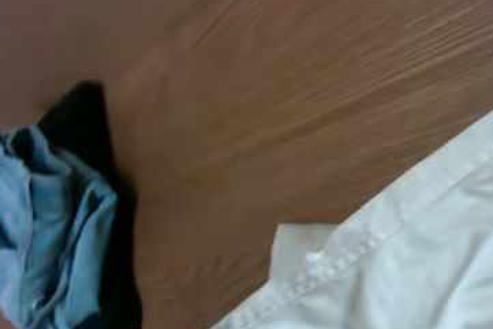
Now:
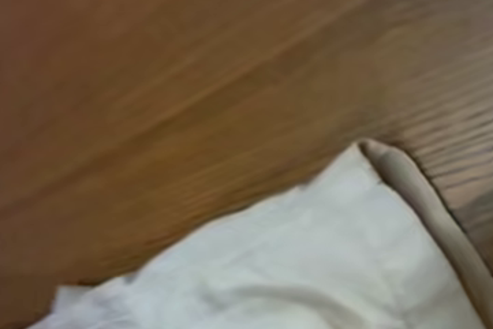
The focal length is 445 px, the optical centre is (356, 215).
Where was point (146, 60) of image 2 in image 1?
[407, 18]
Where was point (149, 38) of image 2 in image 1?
out of view
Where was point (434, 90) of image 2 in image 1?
out of view
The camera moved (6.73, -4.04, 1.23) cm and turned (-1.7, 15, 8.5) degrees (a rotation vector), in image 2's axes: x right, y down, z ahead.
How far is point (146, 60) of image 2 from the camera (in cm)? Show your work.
In image 1: (407, 18)
Lens distortion: small
With the camera's turn undone = (407, 18) rotated by (1.7, -15, -8.5) degrees = (258, 3)
Parallax in x = 258 − 146 = 112 px
Pixels from centre = 258 − 356 = -98 px
Depth = (focal length × move right − pixels from centre × move ahead) ÷ parallax = (445 × 6.73 − (-98) × 1.23) ÷ 112 = (2994.85 − (-120.54)) ÷ 112 = 3115.39 ÷ 112 = 27.8 cm
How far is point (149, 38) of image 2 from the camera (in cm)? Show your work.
In image 1: out of view, so can't triangulate
Depth ≈ 26.8 cm
